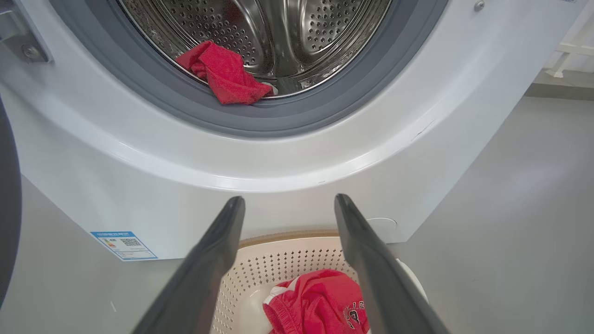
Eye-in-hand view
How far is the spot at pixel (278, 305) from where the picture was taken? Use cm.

Approx. 34.5 centimeters

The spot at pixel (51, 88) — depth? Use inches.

Approx. 7.7 inches

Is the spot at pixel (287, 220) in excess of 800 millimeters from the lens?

Nope

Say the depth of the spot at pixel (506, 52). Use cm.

Approx. 19.9 centimeters

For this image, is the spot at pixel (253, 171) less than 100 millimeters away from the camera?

Nope

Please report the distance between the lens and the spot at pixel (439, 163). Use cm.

Approx. 29.4 centimeters

